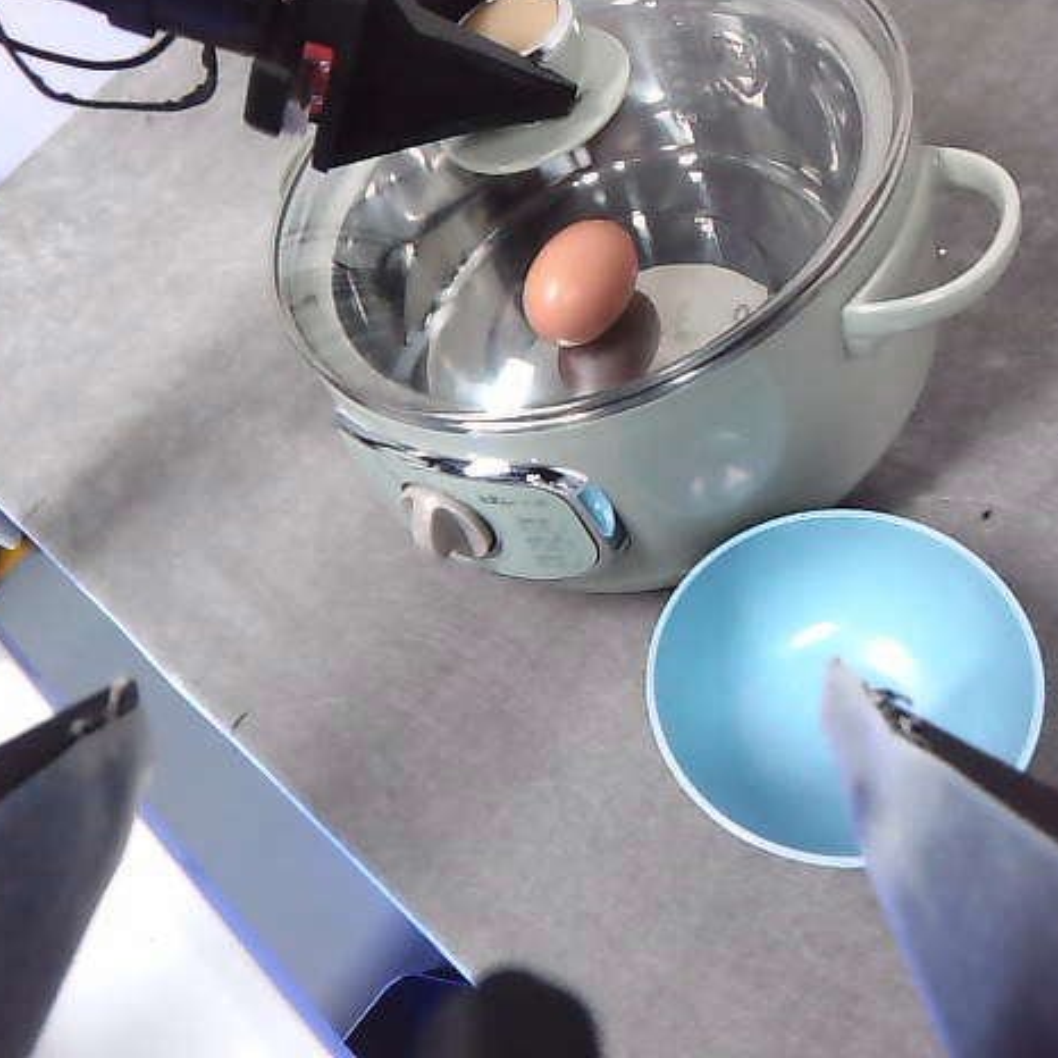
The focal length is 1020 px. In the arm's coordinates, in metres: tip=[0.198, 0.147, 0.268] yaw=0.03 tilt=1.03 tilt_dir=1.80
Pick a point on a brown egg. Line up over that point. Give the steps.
Brown egg: at (582, 280)
Where the gripper would land: (736, 1041)
Offset right in the image ~ -0.014 m
Offset up in the image ~ 0.260 m
Image right, in the arm's axes = (cos(yaw), sin(yaw)) = (cos(0.03), sin(0.03)) = (1.000, 0.030)
Image up, in the arm's axes = (-sin(yaw), cos(yaw)) = (-0.030, 1.000)
Move = offset right * image right + offset up * image up = -0.014 * (1.000, 0.030) + 0.260 * (-0.030, 1.000) = (-0.022, 0.260) m
New position = tip + move = (0.198, 0.147) + (-0.022, 0.260) = (0.176, 0.407) m
Distance to move = sqrt((-0.022)**2 + 0.260**2) = 0.261 m
Lined up before the move (within 0.02 m)? 0.261 >= 0.02, so no
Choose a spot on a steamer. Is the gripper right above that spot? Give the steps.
Steamer: at (704, 423)
Where the gripper would land: (736, 1041)
Offset right in the image ~ 0.027 m (as if seen from straight overhead; perspective puts the point's pixel left of the landing spot)
Offset up in the image ~ 0.153 m
Image right, in the arm's axes = (cos(yaw), sin(yaw)) = (cos(0.03), sin(0.03)) = (1.000, 0.030)
Image up, in the arm's axes = (-sin(yaw), cos(yaw)) = (-0.030, 1.000)
Move = offset right * image right + offset up * image up = 0.027 * (1.000, 0.030) + 0.153 * (-0.030, 1.000) = (0.022, 0.154) m
New position = tip + move = (0.198, 0.147) + (0.022, 0.154) = (0.220, 0.301) m
Distance to move = sqrt(0.022**2 + 0.154**2) = 0.156 m
Lined up (within 0.02 m)? 0.156 >= 0.02, so no
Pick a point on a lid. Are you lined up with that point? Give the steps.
Lid: at (750, 128)
Where the gripper would land: (736, 1041)
Offset right in the image ~ 0.060 m
Offset up in the image ~ 0.299 m
Image right, in the arm's axes = (cos(yaw), sin(yaw)) = (cos(0.03), sin(0.03)) = (1.000, 0.030)
Image up, in the arm's axes = (-sin(yaw), cos(yaw)) = (-0.030, 1.000)
Move = offset right * image right + offset up * image up = 0.060 * (1.000, 0.030) + 0.299 * (-0.030, 1.000) = (0.051, 0.301) m
New position = tip + move = (0.198, 0.147) + (0.051, 0.301) = (0.249, 0.448) m
Distance to move = sqrt(0.051**2 + 0.301**2) = 0.305 m
Lined up (within 0.02 m)? 0.305 >= 0.02, so no
